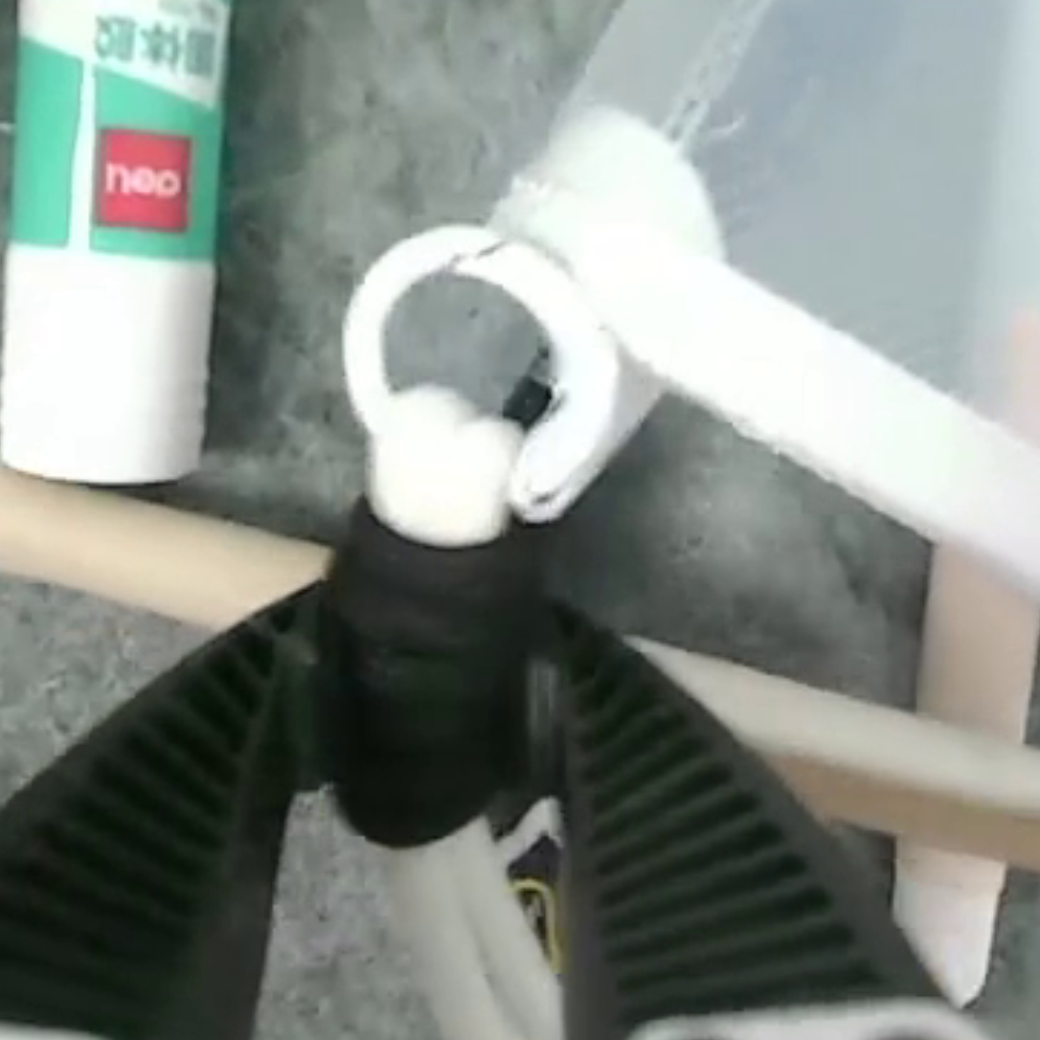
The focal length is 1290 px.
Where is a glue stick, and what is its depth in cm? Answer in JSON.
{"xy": [127, 110], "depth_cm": 11.9}
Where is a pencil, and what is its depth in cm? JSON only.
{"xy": [87, 535], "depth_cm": 13.5}
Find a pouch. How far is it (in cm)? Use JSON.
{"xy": [1032, 110], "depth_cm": 14.5}
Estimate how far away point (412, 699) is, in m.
0.12
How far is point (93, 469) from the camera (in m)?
0.13
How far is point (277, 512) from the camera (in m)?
0.14
